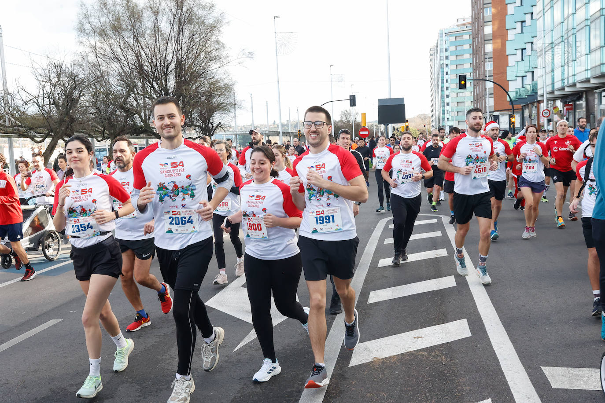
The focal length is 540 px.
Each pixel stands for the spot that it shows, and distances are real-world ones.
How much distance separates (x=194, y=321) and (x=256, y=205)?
1.05 meters

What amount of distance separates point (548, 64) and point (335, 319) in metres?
46.2

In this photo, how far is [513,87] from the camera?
75.3m

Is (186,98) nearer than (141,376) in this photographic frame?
No

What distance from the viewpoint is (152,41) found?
37844mm

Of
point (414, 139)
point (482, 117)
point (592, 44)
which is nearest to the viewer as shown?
point (482, 117)

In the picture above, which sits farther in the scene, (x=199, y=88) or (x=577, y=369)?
(x=199, y=88)

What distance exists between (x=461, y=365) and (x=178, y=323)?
2.27 m

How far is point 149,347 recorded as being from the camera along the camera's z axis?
5.27 meters

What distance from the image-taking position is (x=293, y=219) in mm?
4426

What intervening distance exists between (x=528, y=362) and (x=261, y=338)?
2.16 metres

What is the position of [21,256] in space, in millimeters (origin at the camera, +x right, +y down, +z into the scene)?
(-4570, 893, 8844)

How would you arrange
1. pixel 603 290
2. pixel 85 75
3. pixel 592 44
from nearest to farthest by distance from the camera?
pixel 603 290, pixel 85 75, pixel 592 44

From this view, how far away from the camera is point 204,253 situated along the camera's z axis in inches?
163

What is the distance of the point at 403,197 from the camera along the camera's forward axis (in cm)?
848

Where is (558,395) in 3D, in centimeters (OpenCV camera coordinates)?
(180, 136, 380)

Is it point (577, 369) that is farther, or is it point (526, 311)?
point (526, 311)

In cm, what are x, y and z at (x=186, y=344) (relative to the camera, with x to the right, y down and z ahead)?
(-85, 105, 399)

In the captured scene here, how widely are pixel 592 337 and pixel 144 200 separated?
13.3 feet

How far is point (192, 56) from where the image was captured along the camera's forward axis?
1528 inches

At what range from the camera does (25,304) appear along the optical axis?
7316 millimetres

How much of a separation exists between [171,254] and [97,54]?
116 feet

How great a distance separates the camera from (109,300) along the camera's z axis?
7090mm
